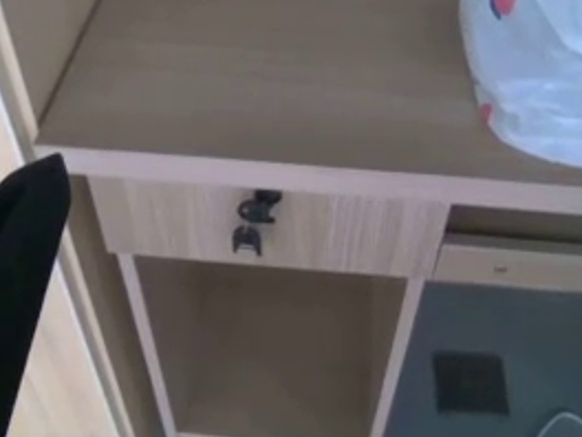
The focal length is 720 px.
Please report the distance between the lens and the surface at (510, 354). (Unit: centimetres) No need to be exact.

118 centimetres

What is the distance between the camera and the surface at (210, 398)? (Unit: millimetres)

1004 millimetres

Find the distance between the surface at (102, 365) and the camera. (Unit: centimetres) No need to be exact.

78 centimetres

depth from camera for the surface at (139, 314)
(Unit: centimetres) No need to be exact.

74 centimetres

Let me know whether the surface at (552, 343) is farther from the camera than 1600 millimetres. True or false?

false

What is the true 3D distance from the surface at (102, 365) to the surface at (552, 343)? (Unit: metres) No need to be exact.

0.75 metres

